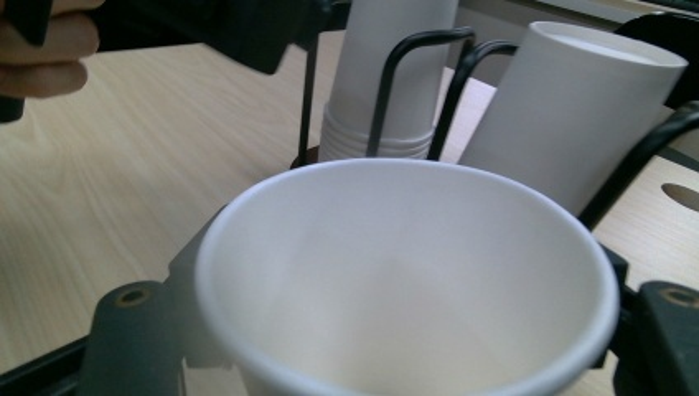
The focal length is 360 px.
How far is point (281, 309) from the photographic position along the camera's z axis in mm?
91

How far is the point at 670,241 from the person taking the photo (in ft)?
0.95

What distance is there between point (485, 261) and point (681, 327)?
0.04 meters

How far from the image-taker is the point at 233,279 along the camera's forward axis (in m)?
0.08

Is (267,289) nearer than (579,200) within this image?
Yes

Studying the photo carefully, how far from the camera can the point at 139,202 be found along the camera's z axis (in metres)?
0.23

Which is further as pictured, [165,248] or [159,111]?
[159,111]

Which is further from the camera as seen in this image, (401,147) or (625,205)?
(625,205)

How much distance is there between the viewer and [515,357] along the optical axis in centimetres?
8.1

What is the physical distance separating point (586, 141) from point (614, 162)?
15 mm

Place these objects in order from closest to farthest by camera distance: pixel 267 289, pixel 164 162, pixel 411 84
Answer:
1. pixel 267 289
2. pixel 411 84
3. pixel 164 162

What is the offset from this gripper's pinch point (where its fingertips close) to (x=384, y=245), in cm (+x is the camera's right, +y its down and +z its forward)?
(0.3, 0.8, 0.0)

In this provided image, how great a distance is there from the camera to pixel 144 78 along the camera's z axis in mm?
374

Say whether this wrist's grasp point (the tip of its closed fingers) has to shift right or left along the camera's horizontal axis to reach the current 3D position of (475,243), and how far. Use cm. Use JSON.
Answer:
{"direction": "right", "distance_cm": 2.6}

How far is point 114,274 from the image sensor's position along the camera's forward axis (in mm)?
189

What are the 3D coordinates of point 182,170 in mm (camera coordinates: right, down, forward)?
(-123, -20, 265)

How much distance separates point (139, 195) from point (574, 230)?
24.8cm

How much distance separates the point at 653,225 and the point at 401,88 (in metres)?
0.27

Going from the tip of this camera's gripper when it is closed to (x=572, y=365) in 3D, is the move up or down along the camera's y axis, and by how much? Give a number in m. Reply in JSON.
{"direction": "down", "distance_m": 0.018}

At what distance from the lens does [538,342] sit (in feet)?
0.25

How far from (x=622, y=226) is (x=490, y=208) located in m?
0.28

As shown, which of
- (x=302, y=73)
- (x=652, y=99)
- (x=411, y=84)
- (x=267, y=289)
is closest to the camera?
(x=267, y=289)

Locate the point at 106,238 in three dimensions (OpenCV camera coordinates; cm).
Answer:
(-14.1, 2.4, 20.7)

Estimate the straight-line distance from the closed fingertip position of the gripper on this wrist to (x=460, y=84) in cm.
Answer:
7.5

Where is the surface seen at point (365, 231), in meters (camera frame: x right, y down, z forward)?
(0.005, 0.011, 0.111)

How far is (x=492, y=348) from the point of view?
0.09 meters
